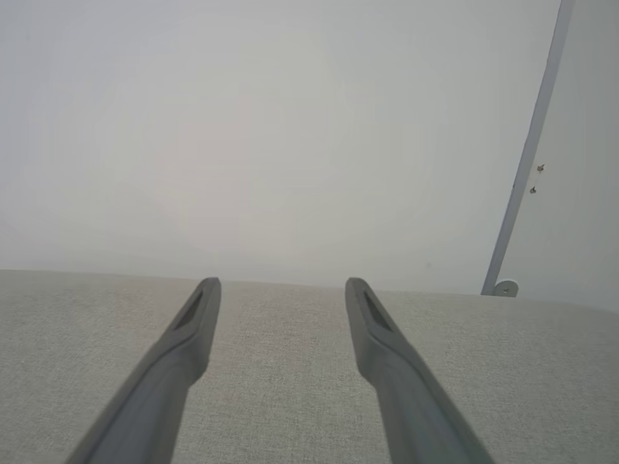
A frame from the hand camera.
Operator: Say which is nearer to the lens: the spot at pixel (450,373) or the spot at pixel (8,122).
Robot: spot at pixel (450,373)
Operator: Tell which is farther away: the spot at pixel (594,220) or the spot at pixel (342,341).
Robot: spot at pixel (594,220)
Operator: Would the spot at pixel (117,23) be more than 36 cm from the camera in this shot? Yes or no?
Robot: yes
